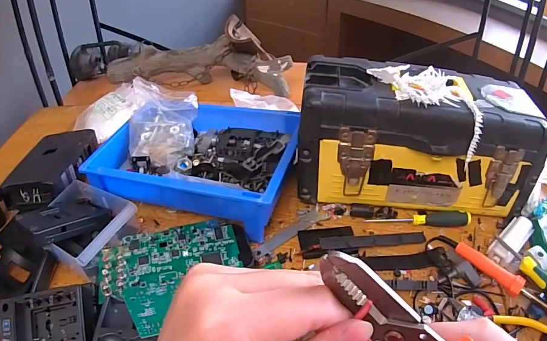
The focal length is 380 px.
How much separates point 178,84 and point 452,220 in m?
0.86

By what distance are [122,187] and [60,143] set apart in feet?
0.68

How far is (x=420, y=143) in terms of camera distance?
1.463ft

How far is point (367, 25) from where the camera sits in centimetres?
144.6

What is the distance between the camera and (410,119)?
43.7 cm

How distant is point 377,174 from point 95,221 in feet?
1.29

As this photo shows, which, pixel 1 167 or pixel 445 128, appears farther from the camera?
pixel 1 167

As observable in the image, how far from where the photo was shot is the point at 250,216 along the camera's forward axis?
0.46m

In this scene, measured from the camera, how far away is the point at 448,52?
113.8 centimetres

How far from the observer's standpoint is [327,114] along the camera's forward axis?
17.79 inches

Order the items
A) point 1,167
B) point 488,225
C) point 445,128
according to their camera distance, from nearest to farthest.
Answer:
1. point 445,128
2. point 488,225
3. point 1,167

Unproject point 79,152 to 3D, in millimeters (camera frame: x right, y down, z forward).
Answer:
(-343, -43, 601)

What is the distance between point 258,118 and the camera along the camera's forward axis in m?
0.61

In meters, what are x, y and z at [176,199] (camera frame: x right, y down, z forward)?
(-0.130, 0.036, 0.492)

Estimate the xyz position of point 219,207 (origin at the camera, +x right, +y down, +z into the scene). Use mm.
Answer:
(-68, 45, 468)

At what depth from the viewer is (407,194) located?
0.51m

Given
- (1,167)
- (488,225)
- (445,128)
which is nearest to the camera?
(445,128)

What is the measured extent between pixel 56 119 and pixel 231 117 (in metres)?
0.50

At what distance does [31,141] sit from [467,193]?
0.88 meters

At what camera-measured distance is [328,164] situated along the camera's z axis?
19.40 inches

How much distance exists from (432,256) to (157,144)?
43.2cm
